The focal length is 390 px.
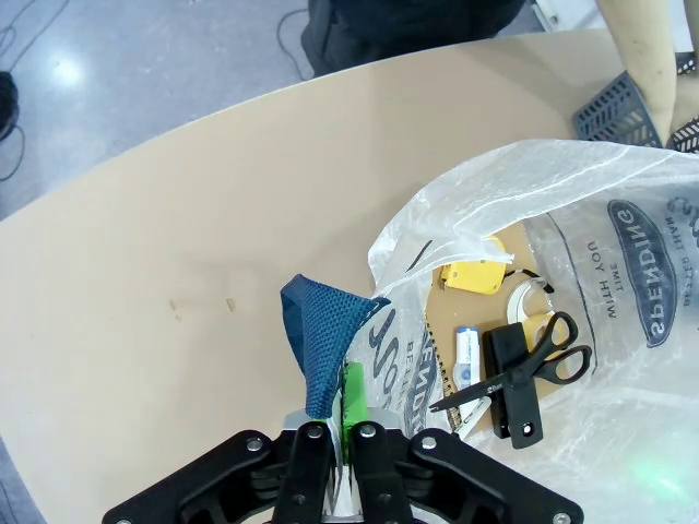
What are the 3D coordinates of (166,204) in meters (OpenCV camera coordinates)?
(-0.190, -0.078, 0.356)

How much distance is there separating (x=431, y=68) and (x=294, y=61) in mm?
921

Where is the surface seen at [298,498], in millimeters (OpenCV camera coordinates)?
(-13, 48, 79)

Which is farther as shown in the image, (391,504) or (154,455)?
(154,455)

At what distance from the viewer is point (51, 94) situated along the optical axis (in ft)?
3.329

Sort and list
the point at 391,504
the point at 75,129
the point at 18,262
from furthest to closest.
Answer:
the point at 75,129, the point at 18,262, the point at 391,504

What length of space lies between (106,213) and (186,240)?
9.9cm

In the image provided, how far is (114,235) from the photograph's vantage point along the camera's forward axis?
349mm

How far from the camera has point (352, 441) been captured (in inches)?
4.06

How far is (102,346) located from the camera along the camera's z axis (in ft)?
1.134

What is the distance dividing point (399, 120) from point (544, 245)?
19.2 centimetres

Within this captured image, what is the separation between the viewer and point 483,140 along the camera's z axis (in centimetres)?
39.1

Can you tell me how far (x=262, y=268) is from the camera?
36.5cm

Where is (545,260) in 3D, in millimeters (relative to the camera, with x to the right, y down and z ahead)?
(180, -22, 350)

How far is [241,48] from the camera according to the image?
1.102 m

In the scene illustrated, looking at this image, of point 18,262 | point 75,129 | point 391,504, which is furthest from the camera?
point 75,129

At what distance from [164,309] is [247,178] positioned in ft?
0.499

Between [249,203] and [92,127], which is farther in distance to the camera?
[92,127]

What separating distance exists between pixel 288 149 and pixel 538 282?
0.275 m

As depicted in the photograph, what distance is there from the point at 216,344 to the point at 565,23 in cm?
165.4

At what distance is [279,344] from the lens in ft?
1.201

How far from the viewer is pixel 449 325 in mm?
330

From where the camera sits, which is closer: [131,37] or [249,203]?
[249,203]
